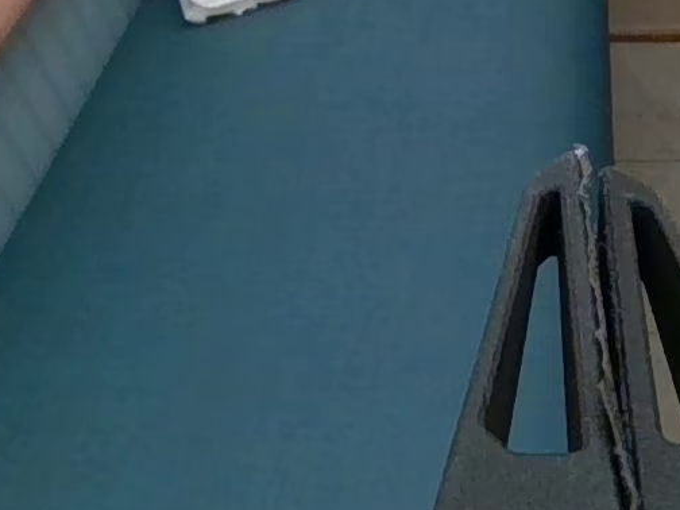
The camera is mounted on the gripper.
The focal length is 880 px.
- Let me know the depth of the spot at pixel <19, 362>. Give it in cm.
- About 74.8 cm from the camera.
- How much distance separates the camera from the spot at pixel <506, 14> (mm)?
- 939 mm or so.
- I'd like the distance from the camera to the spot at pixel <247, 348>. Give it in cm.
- It's about 70.7 cm away.
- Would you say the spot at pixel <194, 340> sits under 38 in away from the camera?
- Yes
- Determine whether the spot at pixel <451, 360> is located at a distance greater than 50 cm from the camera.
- Yes
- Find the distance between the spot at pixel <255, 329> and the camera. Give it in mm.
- Close to 718 mm.
